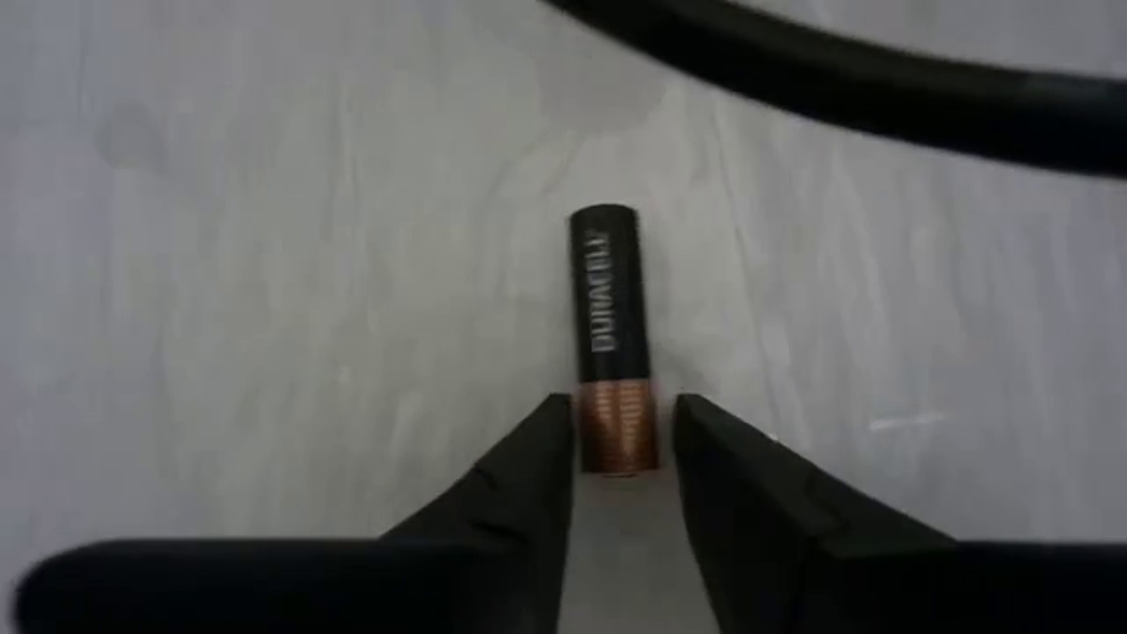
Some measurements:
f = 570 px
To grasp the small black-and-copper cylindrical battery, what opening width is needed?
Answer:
12 mm
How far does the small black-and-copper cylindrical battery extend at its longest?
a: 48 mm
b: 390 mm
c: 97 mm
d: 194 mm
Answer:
a
